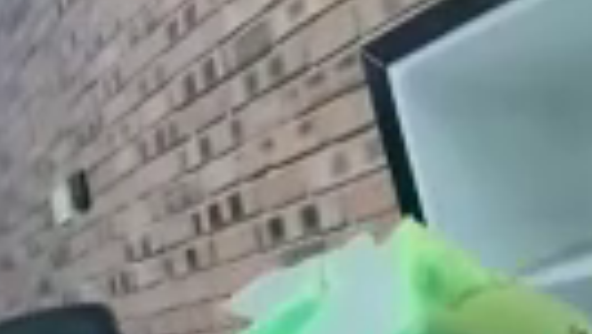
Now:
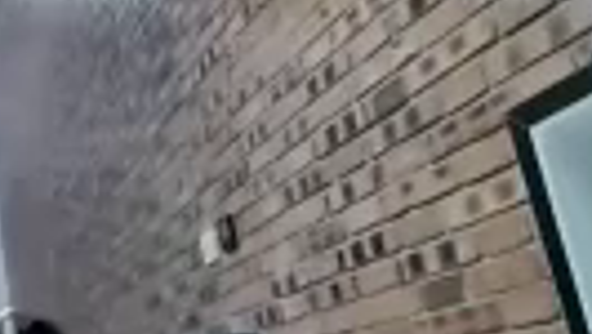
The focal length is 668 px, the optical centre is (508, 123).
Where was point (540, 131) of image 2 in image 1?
[399, 71]
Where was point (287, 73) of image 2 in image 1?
[146, 15]
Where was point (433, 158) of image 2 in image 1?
[298, 112]
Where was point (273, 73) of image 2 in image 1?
[132, 14]
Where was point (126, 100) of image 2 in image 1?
out of view
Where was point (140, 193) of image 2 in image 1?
out of view
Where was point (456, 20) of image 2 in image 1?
out of view
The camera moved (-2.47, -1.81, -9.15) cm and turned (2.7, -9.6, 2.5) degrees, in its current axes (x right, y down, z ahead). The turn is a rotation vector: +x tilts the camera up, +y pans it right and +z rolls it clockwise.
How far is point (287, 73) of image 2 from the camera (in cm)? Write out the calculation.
In image 1: (146, 15)
Lens distortion: too large to triangulate
Depth by eye ≈ 144.1 cm
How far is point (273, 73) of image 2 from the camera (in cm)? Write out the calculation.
In image 1: (132, 14)
Lens distortion: too large to triangulate
Depth by eye ≈ 148.3 cm
